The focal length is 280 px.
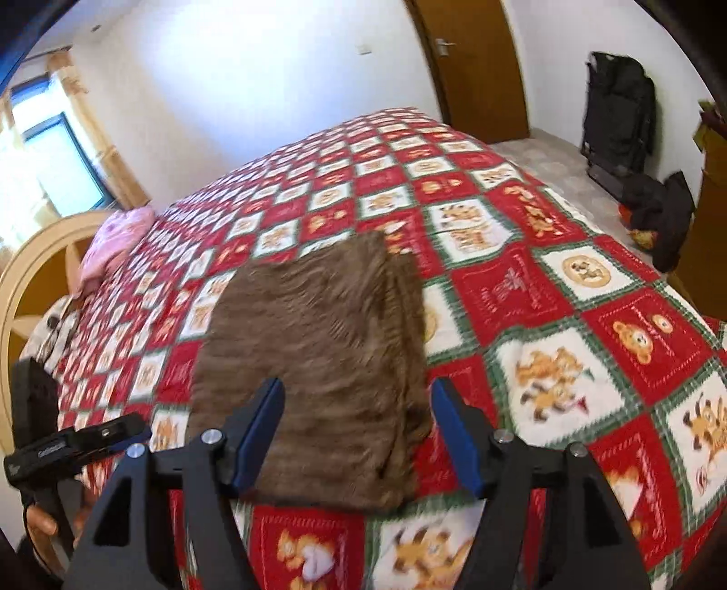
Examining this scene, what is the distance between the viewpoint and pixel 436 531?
0.109 meters

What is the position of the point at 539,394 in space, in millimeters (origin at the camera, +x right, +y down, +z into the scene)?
(109, 50, 134)

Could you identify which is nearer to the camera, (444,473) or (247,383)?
(444,473)

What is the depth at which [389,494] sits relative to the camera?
0.133m

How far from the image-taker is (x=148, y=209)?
1233 millimetres

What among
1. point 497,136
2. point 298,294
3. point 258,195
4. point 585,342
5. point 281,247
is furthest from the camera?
point 497,136

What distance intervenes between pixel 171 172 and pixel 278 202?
2.088 metres

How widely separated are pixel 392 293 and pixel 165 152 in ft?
8.239

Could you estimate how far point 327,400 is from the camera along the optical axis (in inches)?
7.22

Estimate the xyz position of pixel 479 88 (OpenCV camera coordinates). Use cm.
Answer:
(99.2, -177.6, 152.9)

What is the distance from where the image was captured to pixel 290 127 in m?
1.772

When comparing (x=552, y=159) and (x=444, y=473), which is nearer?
(x=444, y=473)

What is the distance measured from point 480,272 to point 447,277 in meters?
0.032

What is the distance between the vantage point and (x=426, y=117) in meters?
0.795

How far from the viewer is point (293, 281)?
0.286m

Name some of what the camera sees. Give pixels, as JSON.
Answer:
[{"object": "pale wooden headboard", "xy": [32, 272]}, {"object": "window", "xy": [59, 159]}, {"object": "pink pillow", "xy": [118, 241]}, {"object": "black bag", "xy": [618, 123]}]

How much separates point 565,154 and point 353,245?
7.729 feet

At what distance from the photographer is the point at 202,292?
0.420 metres
